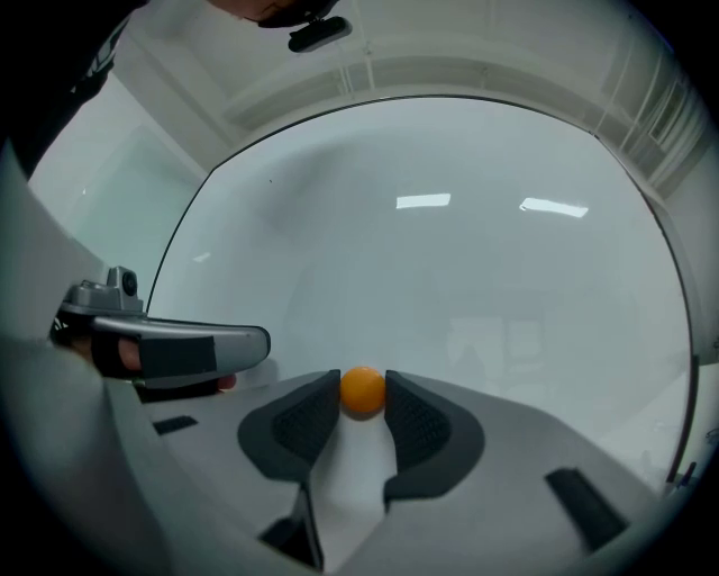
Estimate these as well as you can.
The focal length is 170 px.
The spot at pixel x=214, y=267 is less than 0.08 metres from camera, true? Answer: No.
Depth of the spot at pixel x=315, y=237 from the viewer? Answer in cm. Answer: Roughly 16.4 centimetres.
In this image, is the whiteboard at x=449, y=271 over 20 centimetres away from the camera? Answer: No.
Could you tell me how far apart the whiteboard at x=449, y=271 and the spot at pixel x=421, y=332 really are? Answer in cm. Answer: Roughly 5.1 centimetres.
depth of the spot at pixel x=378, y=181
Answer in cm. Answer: Roughly 16.8 centimetres.
